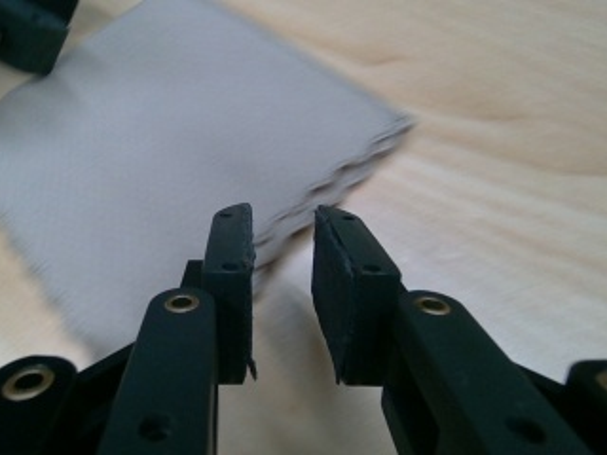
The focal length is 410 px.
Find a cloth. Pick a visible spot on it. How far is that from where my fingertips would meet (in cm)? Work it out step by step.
Where the fingertips would meet: pixel (282, 259), depth ≈ 11.2 cm
Cloth: pixel (162, 162), depth ≈ 14.8 cm
Ahead = object depth − fingertip depth = 14.8 − 11.2 = 3.6 cm
Right of the fingertips ≈ -4.0 cm
Down from the fingertips ≈ -3.2 cm
Distance = √(ahead² + right² + down²) = √(3.6² + (-4.0)² + (-3.2)²) = 6.3 cm
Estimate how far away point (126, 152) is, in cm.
15.2
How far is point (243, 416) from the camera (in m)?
0.108
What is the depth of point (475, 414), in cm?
4.9
